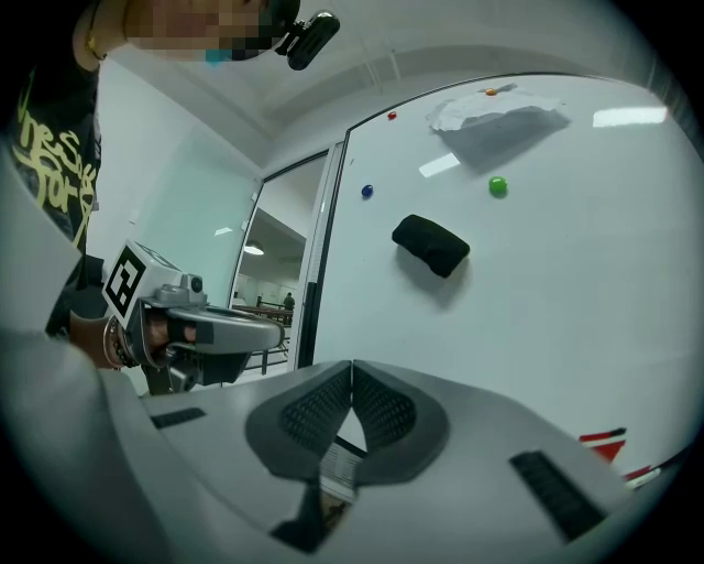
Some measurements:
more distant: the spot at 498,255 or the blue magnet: blue magnet
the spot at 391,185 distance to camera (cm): 35
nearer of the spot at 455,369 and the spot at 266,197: spot at 455,369
